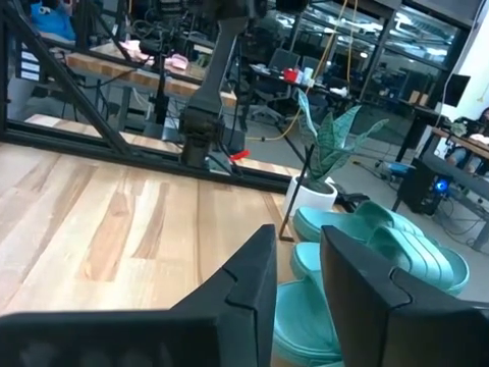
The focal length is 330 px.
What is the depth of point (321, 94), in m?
4.498
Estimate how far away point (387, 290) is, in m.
0.067
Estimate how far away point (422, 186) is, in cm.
338.5
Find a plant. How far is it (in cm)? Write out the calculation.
Pixel: (331, 152)
Opposite edges: (319, 192), (339, 117)
Apparent span = sqrt((339 - 319)^2 + (192 - 117)^2) = 78 px
Physical span: about 14.8 cm
Distance from the camera = focal length * physical span / apparent span = 330 * 14.8 / 78 = 62.6 cm
